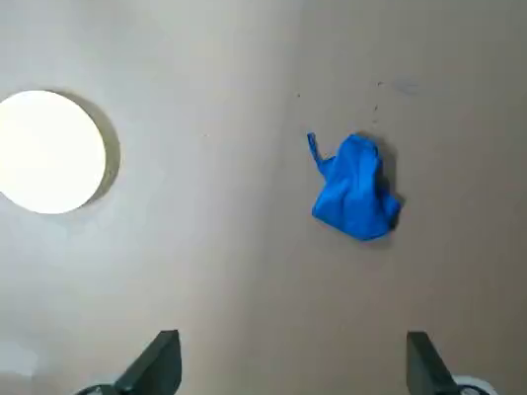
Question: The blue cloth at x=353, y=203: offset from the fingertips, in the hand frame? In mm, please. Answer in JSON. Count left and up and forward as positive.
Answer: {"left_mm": -60, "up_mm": 4, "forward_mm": 402}

